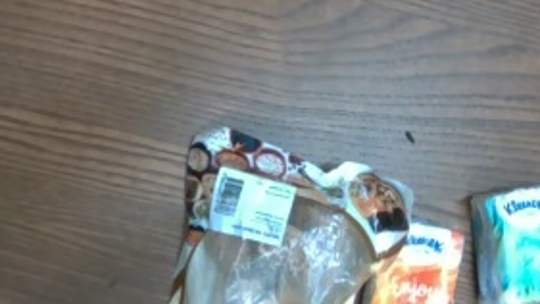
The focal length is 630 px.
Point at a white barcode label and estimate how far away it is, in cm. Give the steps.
Location: (252, 199)
Edge pixels: (214, 197), (286, 216)
Apparent span = √((286 - 214)² + (216 - 197)²) = 74 px
True span ≈ 4.6 cm
Distance = focal length · true span / apparent span = 630 · 4.6 / 74 = 39.2 cm
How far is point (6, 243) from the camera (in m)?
0.393
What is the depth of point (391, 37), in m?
0.418
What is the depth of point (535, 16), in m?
0.428
